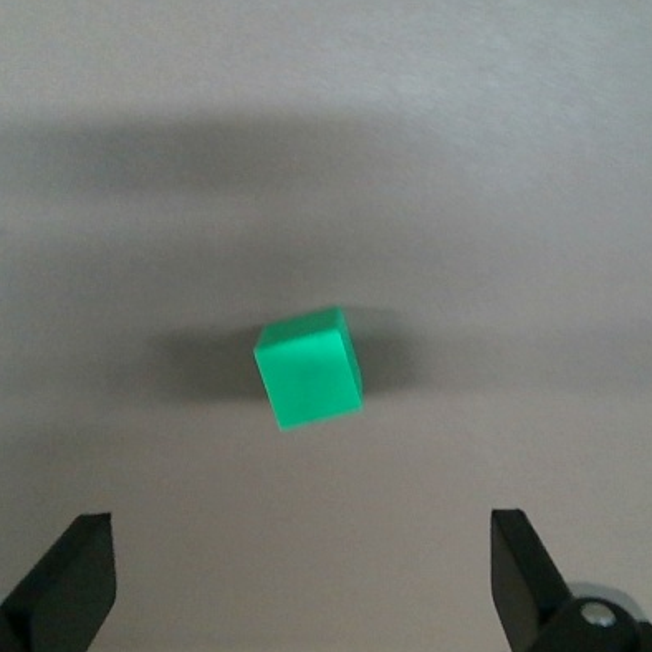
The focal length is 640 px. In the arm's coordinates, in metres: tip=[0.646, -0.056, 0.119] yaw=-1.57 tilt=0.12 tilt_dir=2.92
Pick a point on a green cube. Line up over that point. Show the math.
Green cube: pixel (308, 368)
Where the gripper would land: (321, 385)
Gap right in the picture ≈ -0.004 m
Gap up in the picture ≈ 0.008 m
Picture right, in the arm's axes = (cos(yaw), sin(yaw)) = (cos(-1.57), sin(-1.57)) = (0.001, -1.000)
Picture up, in the arm's axes = (-sin(yaw), cos(yaw)) = (1.000, 0.001)
Move = gap right × picture right + gap up × picture up = -0.004 × (0.001, -1.000) + 0.008 × (1.000, 0.001) = (0.008, 0.004) m
Goal = tip + move = (0.646, -0.056) + (0.008, 0.004) = (0.654, -0.052) m
Distance to move = √(0.008² + 0.004²) = 0.009 m
Lined up before moving (within 0.02 m)? 0.009 < 0.02, so yes
